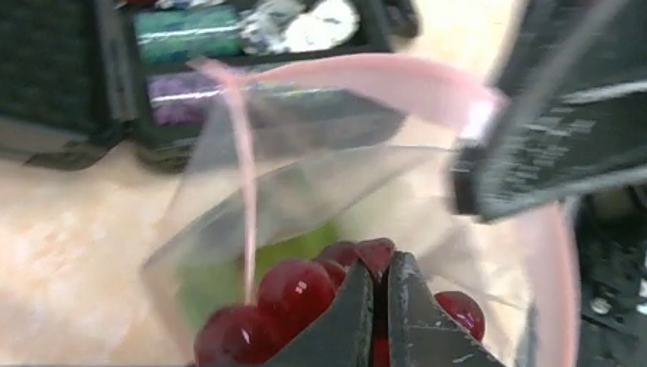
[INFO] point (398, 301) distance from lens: 11 cm.
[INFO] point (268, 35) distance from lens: 48 cm.
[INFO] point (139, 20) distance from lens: 45 cm.
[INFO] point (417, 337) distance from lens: 9 cm.
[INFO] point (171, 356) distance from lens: 42 cm.
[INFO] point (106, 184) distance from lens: 47 cm.
